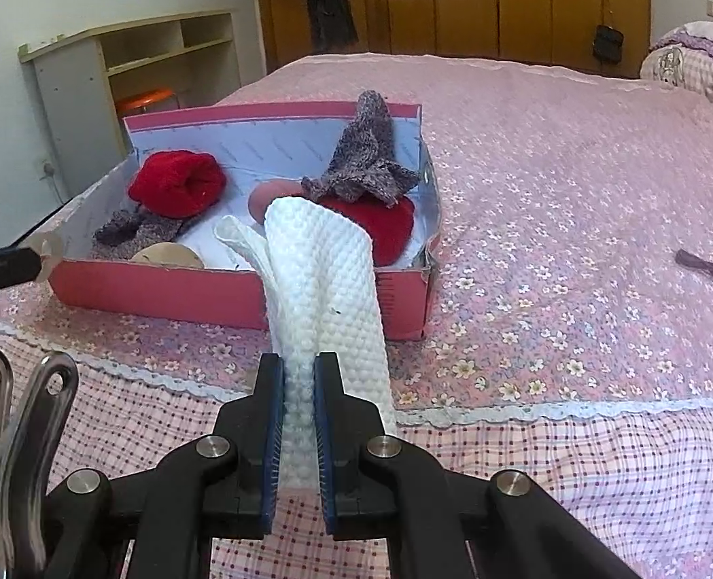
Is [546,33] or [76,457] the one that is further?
[546,33]

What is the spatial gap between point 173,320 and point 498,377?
0.202 meters

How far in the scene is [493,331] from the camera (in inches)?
9.19

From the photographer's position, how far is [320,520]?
172 millimetres

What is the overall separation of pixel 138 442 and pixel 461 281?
21.6 cm

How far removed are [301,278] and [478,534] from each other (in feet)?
0.329

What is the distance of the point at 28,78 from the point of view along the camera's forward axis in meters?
1.014

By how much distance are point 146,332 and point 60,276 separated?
0.080m

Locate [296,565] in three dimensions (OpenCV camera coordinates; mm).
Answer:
(-22, 121, 154)

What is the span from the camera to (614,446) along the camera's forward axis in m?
0.174

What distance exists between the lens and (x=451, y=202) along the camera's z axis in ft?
1.176

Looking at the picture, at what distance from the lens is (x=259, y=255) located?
5.98 inches

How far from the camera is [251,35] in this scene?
9.044ft

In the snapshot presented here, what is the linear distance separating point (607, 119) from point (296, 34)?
2.989 metres

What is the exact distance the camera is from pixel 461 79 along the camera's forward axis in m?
0.866

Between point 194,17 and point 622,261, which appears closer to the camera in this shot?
point 622,261

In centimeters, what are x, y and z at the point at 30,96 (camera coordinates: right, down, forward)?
(-115.1, -68.3, 104.7)

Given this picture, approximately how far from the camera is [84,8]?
116.9cm

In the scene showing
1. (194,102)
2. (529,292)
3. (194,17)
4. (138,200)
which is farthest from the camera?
(194,102)

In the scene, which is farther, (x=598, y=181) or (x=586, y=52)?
(x=586, y=52)

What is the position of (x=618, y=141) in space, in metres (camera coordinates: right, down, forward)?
(0.420, -0.217, 0.536)

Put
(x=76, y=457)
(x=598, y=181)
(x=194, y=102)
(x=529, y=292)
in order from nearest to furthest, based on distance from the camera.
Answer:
(x=76, y=457) → (x=529, y=292) → (x=598, y=181) → (x=194, y=102)
